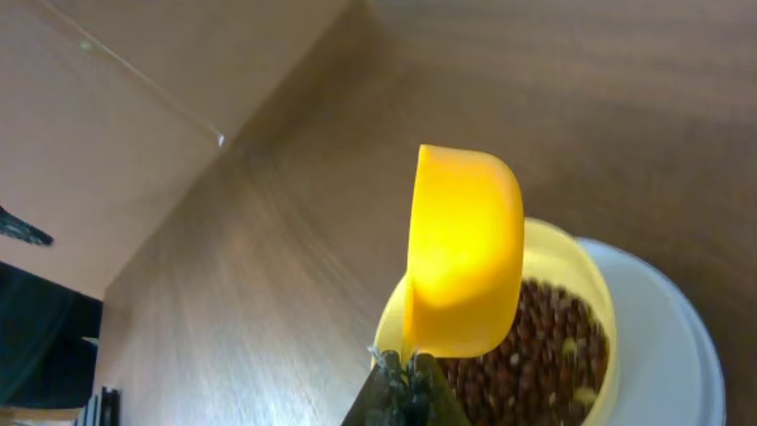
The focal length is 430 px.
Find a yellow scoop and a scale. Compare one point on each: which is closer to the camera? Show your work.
Yellow scoop: pixel (467, 217), depth ≈ 10.9 cm
Scale: pixel (669, 413), depth ≈ 17.1 cm
Comparison: 10.9 < 17.1
Closer: yellow scoop
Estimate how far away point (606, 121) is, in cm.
31.8
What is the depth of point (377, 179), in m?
0.46
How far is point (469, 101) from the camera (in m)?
0.44
